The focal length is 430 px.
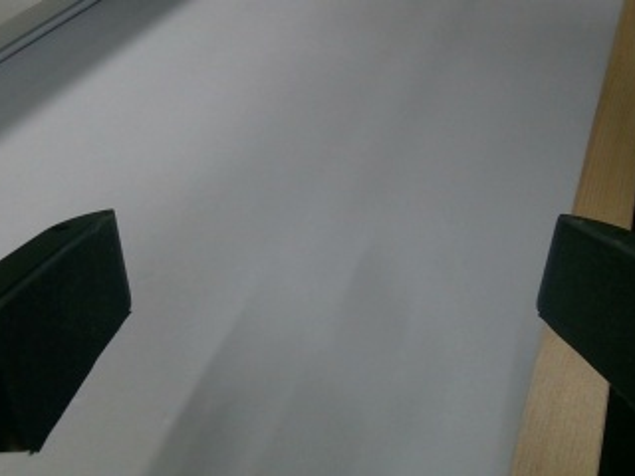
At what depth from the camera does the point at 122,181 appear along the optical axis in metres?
0.174

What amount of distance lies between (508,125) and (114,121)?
0.614 ft

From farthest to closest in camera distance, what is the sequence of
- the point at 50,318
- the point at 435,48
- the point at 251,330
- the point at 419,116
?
the point at 435,48 → the point at 419,116 → the point at 251,330 → the point at 50,318

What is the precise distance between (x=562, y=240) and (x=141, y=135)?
0.170 metres

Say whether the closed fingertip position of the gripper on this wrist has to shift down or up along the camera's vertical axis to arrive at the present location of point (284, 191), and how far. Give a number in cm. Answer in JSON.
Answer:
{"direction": "up", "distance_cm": 2.1}

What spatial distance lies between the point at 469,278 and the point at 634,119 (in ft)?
0.474

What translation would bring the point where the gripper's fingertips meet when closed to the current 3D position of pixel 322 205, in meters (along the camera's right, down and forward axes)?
(-0.004, -0.015, 0.063)

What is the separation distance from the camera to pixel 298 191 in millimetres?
179

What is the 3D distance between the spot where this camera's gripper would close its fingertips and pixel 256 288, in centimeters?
5.1

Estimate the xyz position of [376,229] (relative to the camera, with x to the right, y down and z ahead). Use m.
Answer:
(0.023, -0.004, 0.171)

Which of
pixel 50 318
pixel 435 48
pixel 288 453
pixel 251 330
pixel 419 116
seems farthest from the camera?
pixel 435 48

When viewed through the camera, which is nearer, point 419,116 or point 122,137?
point 122,137

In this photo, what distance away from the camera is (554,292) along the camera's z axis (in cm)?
8.8

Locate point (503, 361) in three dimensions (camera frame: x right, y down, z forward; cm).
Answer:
(6.1, 4.1, 14.4)

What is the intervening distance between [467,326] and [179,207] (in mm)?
116

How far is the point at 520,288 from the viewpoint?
0.529 ft

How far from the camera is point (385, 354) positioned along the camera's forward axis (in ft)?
0.468

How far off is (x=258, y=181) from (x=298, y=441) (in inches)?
3.98

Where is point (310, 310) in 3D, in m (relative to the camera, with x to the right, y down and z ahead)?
(-0.003, 0.025, 0.149)

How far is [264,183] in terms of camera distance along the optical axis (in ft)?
0.589

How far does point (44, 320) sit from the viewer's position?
67mm

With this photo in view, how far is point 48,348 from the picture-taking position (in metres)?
0.068

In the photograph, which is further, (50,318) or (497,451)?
(497,451)

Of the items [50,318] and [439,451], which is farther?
[439,451]

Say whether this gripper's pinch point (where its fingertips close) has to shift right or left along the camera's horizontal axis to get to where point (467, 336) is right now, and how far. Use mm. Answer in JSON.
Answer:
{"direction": "right", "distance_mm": 45}

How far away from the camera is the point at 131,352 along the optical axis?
135 mm

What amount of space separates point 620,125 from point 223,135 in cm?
19.8
